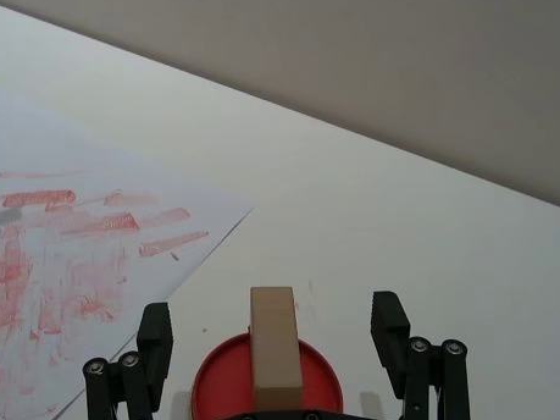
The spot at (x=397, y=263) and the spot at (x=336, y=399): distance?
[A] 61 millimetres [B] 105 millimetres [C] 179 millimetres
[B]

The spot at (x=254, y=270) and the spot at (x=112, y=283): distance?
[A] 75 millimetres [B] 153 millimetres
[A]

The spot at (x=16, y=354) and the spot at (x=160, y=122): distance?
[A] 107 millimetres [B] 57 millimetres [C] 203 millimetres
[C]

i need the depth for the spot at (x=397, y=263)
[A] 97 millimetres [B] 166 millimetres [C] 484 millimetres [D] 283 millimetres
[D]

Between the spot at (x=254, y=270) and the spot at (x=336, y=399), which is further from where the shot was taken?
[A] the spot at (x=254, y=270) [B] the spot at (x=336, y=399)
[A]

